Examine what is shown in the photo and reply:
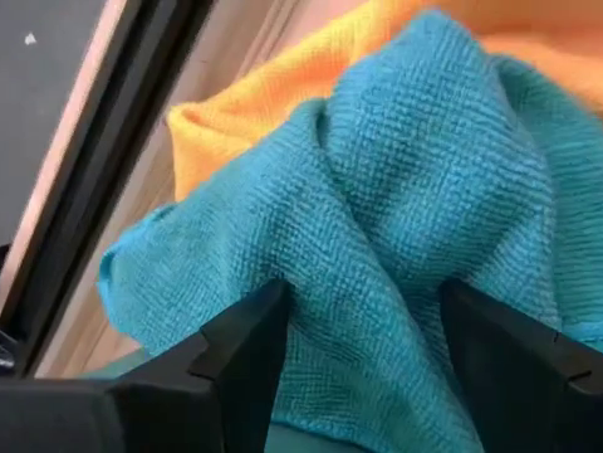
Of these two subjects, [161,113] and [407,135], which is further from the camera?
[161,113]

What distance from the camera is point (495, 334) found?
0.075 m

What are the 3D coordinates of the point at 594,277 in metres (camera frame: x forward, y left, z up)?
(0.095, -0.073, -0.013)

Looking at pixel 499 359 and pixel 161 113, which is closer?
pixel 499 359

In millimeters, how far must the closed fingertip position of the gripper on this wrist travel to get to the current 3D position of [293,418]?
41

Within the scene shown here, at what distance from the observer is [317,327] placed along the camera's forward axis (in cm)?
10.0

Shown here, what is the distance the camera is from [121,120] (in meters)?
0.171

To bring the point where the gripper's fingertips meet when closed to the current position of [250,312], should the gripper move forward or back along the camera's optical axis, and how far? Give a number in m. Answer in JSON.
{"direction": "back", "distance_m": 0.026}

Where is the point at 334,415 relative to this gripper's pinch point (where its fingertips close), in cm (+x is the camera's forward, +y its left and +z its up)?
(0.3, 0.9, -3.2)

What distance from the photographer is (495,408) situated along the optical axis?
7.5cm

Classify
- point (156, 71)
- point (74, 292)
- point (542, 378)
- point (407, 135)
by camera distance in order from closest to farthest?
point (542, 378) < point (407, 135) < point (156, 71) < point (74, 292)

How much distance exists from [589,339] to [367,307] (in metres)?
0.055

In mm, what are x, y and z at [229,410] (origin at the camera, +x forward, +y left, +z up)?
(62, 11, -28)

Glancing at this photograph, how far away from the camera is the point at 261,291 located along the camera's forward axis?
9.5 cm

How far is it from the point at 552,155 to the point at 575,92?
2.1 cm

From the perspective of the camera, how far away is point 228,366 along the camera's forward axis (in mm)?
62

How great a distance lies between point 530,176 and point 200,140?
10.3cm

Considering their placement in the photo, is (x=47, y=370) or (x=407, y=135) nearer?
(x=407, y=135)

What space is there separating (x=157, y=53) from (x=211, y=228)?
92mm

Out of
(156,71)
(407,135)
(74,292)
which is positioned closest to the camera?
(407,135)

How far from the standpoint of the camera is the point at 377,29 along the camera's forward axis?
0.380 ft

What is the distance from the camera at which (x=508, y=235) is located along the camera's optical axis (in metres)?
0.089

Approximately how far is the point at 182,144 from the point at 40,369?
0.190m

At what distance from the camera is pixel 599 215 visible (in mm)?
96

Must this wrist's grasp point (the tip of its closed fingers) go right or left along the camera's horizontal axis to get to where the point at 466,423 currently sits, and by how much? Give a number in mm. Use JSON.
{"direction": "right", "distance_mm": 21}

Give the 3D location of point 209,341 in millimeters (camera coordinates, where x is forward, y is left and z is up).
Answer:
(70, 16, -20)

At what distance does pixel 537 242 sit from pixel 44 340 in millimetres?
250
